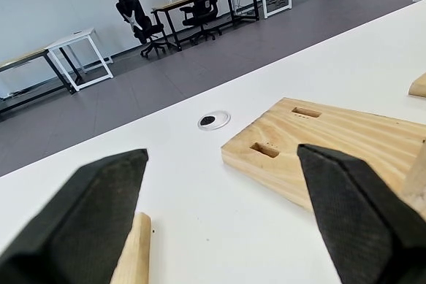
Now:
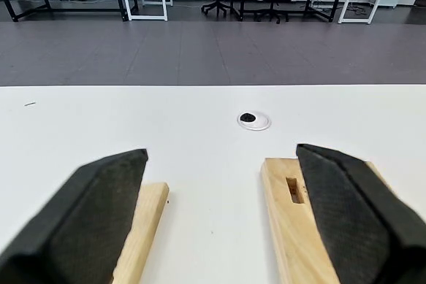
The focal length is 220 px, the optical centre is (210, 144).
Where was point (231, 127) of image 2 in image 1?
[195, 135]
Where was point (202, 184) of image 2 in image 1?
[184, 198]
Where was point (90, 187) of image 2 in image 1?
on the gripper
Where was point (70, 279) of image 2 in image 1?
on the gripper
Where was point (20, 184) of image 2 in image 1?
out of view
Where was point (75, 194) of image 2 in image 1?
on the gripper
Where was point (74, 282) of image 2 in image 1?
on the gripper
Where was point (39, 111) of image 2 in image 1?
out of view
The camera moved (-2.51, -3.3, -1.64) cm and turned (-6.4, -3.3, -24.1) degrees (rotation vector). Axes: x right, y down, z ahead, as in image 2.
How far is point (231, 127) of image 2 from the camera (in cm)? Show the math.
In image 1: (195, 135)
Lens distortion: small
With the camera's turn undone = (195, 135) rotated by (6.4, 3.3, 24.1) degrees = (217, 108)
Shift in y = 108 − 127 = -19 px
Pixels from centre = 108 − 144 = -36 px
Depth = (focal length × move down − pixels from centre × move ahead) / shift = (220 × (-3.3) − (-36) × (-1.64)) / (-19) = (-726 − 59.04) / (-19) = -785.04 / (-19) = 41.3 cm
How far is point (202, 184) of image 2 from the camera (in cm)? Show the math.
In image 1: (184, 198)
Lens distortion: small
With the camera's turn undone = (184, 198) rotated by (6.4, 3.3, 24.1) degrees = (183, 161)
Shift in y = 161 − 184 = -23 px
Pixels from centre = 161 − 144 = 17 px
Depth = (focal length × move down − pixels from centre × move ahead) / shift = (220 × (-3.3) − 17 × (-1.64)) / (-23) = (-726 − (-27.88)) / (-23) = -698.12 / (-23) = 30.4 cm
